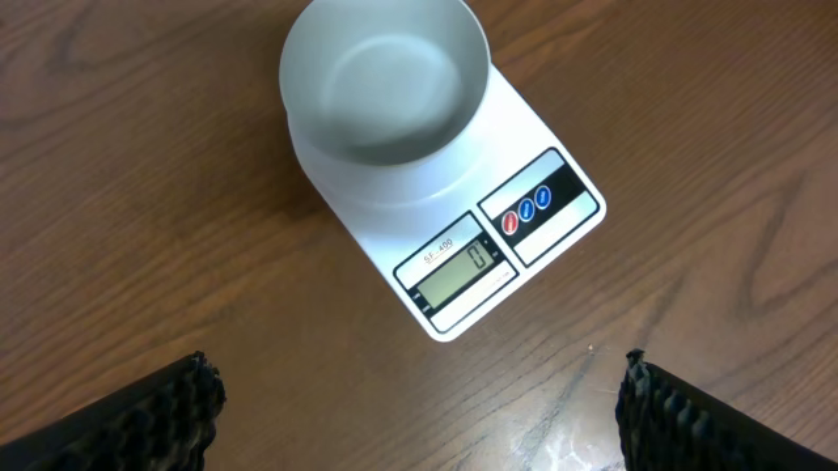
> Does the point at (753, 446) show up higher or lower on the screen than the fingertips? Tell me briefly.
The point at (753, 446) is lower in the picture.
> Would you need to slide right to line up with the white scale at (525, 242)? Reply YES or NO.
YES
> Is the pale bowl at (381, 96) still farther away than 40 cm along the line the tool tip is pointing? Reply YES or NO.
NO
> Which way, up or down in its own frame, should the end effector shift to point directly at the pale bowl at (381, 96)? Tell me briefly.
Move up.
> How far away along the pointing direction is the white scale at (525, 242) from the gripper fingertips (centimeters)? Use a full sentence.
Projected onto the approach axis, the distance from the fingertips to the white scale at (525, 242) comes to 18.6 cm.
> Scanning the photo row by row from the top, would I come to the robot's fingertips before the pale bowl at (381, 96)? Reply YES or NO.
NO.
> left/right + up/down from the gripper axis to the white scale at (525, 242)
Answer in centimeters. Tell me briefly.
Shift 7.0 cm right and 5.8 cm down.
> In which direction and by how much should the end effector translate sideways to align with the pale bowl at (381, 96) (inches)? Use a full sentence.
The left/right displacement of the pale bowl at (381, 96) relative to the tool tip is 1.0 in left.
